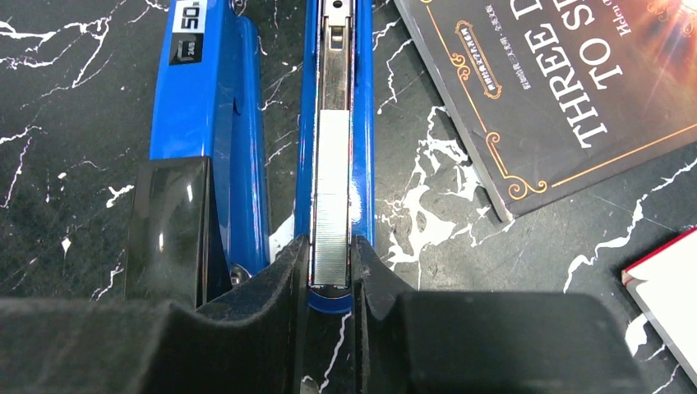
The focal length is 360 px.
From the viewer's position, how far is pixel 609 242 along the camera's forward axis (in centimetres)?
15.9

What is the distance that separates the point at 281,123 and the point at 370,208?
6.1cm

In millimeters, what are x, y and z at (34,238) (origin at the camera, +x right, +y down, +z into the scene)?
(-154, 19, 173)

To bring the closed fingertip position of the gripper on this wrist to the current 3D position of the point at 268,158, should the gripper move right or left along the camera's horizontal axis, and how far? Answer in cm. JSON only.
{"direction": "left", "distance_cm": 3.1}

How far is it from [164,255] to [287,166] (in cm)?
7.5

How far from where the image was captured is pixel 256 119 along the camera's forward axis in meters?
0.17

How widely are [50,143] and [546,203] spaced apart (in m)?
0.24

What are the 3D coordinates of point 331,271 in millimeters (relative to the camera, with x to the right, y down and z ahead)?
(-7, 26, 133)

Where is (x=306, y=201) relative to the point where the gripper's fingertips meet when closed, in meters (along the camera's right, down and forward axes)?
(-0.011, -0.017, 0.010)

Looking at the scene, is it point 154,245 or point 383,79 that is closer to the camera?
point 154,245

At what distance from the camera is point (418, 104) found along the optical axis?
17.1 cm

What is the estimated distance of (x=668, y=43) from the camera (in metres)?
0.16

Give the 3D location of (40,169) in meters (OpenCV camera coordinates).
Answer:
(-0.155, -0.016, 0.177)

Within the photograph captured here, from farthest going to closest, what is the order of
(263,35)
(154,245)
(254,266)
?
1. (263,35)
2. (254,266)
3. (154,245)

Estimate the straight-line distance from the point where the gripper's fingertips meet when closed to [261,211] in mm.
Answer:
37

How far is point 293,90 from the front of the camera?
0.574 ft

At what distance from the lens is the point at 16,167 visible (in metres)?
0.18

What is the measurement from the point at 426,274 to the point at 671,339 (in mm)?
103

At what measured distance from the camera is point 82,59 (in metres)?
0.18

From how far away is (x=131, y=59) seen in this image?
0.18 metres

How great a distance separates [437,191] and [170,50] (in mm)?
126

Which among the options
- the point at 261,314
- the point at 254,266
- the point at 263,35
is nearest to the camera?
the point at 261,314

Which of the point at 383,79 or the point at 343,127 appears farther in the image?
the point at 383,79

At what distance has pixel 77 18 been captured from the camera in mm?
186

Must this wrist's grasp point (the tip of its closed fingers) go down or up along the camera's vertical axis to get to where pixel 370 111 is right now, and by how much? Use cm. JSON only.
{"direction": "up", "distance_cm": 5.8}

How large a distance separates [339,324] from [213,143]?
0.10 meters

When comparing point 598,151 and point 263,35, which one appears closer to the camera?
point 598,151
